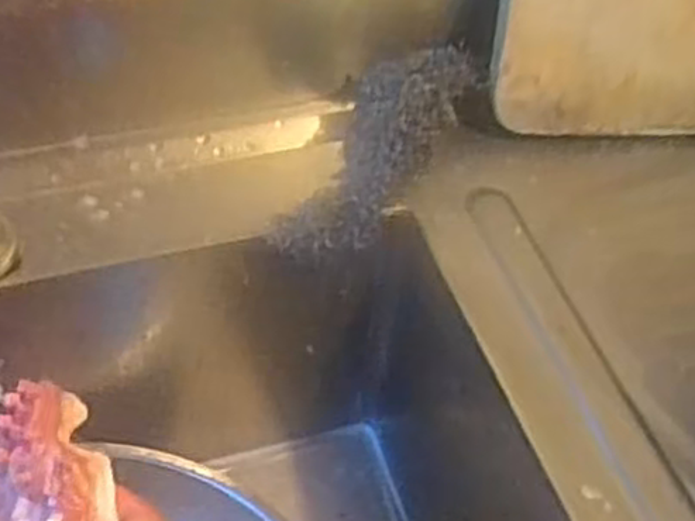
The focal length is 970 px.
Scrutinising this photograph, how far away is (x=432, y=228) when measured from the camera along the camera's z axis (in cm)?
53.3

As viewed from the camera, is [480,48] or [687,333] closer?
[687,333]

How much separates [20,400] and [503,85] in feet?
1.066

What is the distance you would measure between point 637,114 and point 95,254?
0.325 metres

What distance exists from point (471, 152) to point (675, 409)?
190 millimetres

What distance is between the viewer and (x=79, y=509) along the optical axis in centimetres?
34.6

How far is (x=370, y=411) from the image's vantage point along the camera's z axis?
2.150 ft

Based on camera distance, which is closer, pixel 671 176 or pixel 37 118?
pixel 37 118

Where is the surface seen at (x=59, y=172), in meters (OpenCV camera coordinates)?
(-0.160, -0.049, 0.537)

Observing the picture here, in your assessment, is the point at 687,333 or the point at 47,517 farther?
the point at 687,333

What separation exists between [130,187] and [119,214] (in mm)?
19

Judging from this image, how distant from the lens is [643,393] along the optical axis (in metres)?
0.476

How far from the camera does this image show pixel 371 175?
0.515 meters

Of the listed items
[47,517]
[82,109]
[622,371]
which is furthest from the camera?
[82,109]

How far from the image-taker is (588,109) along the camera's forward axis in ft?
1.876

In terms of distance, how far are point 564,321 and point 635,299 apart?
0.146 feet

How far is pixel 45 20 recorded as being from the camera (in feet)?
1.608

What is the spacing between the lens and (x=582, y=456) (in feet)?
1.477

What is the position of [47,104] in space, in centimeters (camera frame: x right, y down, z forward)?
(-16.3, -8.5, 52.4)

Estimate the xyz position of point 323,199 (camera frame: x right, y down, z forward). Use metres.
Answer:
(-0.013, -0.033, 0.515)

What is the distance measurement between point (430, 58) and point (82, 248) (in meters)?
0.222

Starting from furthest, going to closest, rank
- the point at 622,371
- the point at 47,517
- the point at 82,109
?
the point at 82,109, the point at 622,371, the point at 47,517

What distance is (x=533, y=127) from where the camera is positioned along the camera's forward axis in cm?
57.2
